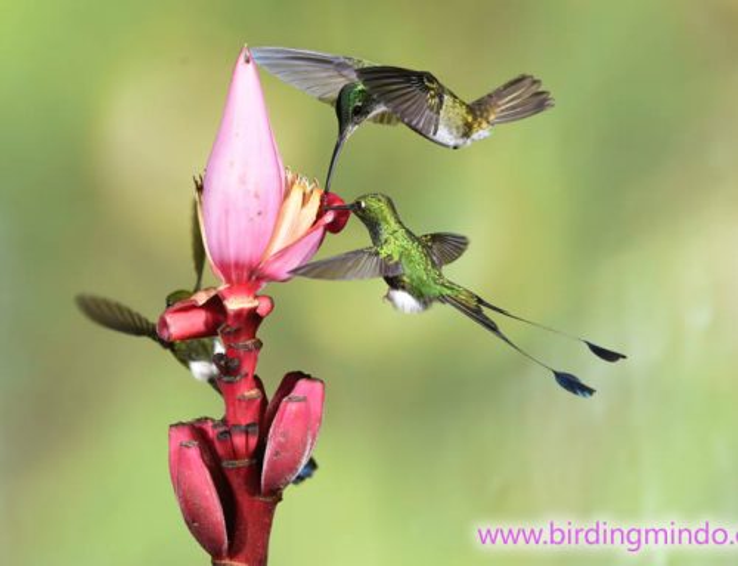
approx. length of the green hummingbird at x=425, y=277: 0.128 metres
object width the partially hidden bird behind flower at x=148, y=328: 0.065 metres
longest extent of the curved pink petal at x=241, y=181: 0.074 metres
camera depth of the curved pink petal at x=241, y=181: 0.445 metres
